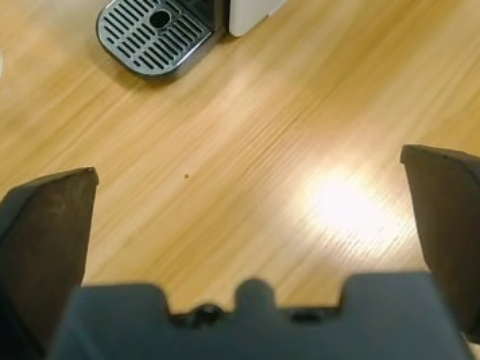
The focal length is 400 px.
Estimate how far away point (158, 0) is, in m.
0.350
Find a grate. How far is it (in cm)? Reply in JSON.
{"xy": [150, 34], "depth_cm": 34.4}
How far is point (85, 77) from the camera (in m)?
0.358
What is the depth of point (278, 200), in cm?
34.9
